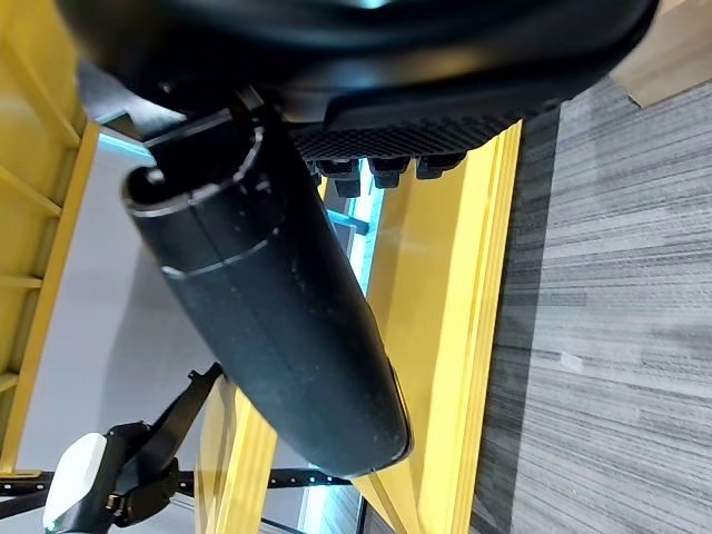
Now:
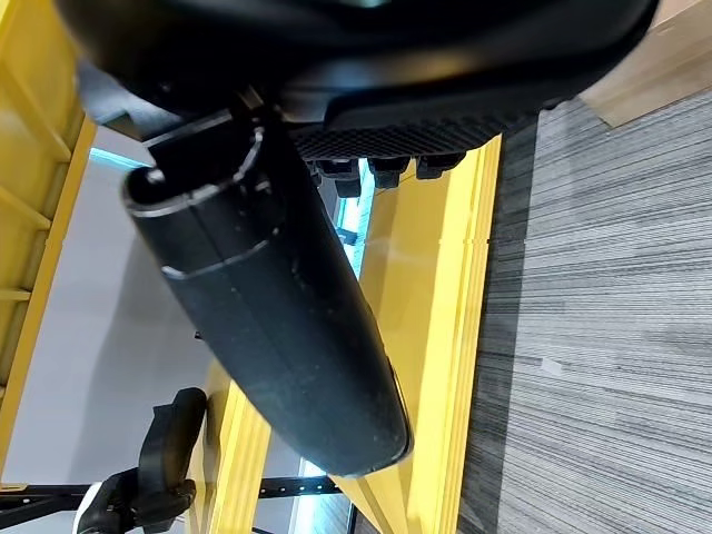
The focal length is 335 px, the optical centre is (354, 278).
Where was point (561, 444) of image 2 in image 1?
[580, 442]
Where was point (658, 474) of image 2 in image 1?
[683, 475]
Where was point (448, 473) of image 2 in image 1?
[461, 469]
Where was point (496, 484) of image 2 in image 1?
[510, 481]
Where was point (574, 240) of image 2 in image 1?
[598, 229]
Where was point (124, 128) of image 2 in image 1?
on the gripper
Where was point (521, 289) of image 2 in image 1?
[540, 280]
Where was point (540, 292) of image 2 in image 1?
[560, 283]
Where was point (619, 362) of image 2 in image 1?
[644, 357]
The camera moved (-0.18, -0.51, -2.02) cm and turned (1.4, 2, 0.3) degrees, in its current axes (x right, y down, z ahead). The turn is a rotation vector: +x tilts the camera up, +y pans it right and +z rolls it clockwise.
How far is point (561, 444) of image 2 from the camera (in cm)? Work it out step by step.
In image 1: (580, 442)
Lens distortion: small
Corrected for the turn = (580, 442) rotated by (-1.4, -2, -0.3) degrees = (567, 447)
Disparity in x = 567 - 561 = 6 px, too small to triangulate
Depth by eye: about 64.4 cm
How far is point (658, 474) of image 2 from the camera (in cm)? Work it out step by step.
In image 1: (683, 475)
Lens distortion: small
Corrected for the turn = (683, 475) rotated by (-1.4, -2, -0.3) degrees = (666, 478)
Disparity in x = 666 - 658 = 8 px, too small to triangulate
Depth by eye: about 51.1 cm
